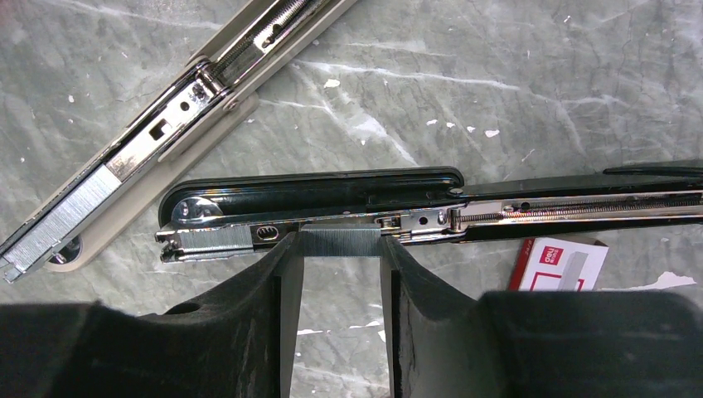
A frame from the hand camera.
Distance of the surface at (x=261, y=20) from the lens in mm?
Around 149 mm
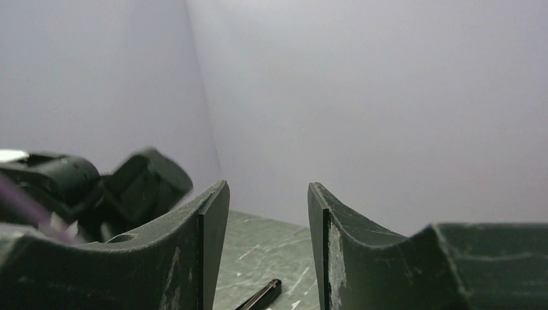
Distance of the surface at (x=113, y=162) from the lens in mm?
Around 776 mm
